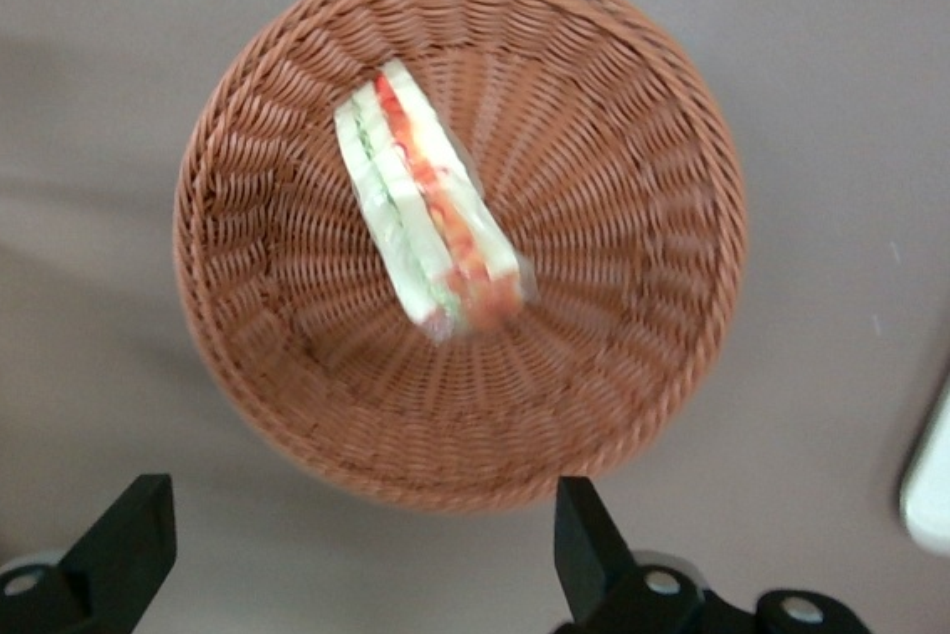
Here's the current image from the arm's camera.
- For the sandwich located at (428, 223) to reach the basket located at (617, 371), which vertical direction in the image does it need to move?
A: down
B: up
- A
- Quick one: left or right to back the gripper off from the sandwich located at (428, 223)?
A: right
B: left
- B
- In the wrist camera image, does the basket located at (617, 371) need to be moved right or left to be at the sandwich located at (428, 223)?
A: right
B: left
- B
